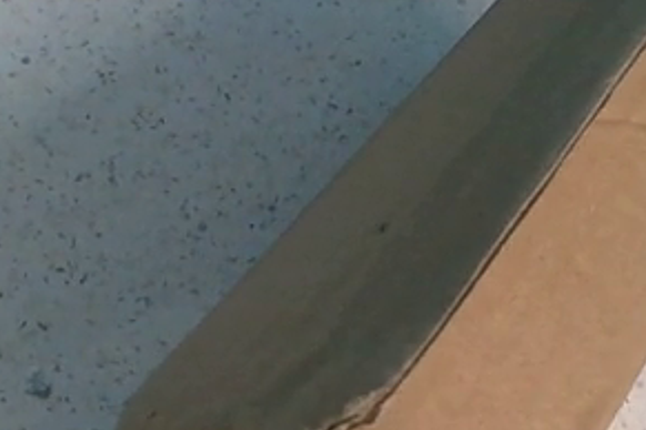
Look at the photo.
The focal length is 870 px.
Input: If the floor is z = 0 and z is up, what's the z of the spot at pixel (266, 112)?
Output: It's 0.0 inches up.
